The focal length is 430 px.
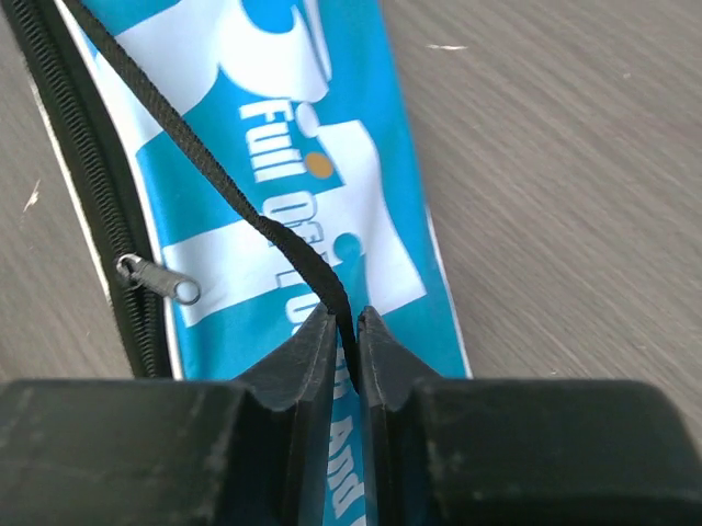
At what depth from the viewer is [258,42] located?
17.4cm

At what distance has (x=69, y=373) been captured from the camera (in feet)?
0.816

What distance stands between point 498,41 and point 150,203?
244 mm

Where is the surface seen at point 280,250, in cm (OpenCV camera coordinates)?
(-2.5, -0.4, 15.1)

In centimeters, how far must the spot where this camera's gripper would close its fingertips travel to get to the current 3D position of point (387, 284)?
2.9

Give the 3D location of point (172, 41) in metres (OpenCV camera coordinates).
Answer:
(-0.070, -0.086, 0.165)

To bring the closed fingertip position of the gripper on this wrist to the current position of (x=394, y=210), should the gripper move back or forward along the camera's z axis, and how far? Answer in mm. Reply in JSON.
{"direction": "forward", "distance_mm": 38}

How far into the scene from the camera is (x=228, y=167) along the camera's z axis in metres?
0.158

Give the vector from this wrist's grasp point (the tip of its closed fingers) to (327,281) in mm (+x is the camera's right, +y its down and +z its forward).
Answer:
(-6, -12, -4)

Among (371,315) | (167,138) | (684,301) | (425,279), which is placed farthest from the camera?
(684,301)

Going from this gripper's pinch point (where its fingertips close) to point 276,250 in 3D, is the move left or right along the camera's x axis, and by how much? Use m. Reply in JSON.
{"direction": "left", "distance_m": 0.024}

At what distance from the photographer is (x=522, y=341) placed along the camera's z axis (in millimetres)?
229

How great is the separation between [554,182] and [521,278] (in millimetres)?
62

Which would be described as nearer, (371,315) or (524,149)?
(371,315)

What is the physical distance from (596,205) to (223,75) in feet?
0.685

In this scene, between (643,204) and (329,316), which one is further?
(643,204)

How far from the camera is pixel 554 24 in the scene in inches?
10.92

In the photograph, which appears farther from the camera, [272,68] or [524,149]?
[524,149]

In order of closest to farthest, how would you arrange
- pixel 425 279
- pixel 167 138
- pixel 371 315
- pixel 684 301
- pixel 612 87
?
1. pixel 371 315
2. pixel 167 138
3. pixel 425 279
4. pixel 684 301
5. pixel 612 87

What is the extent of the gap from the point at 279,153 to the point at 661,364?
0.217 meters

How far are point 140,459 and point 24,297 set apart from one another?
11.84 inches

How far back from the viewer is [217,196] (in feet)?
0.509

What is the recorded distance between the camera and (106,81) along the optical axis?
157 mm

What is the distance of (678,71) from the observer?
0.853 ft

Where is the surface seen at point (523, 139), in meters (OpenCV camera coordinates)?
(0.104, -0.074, 0.259)

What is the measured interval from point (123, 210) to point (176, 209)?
0.061 feet

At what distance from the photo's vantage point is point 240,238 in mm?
153
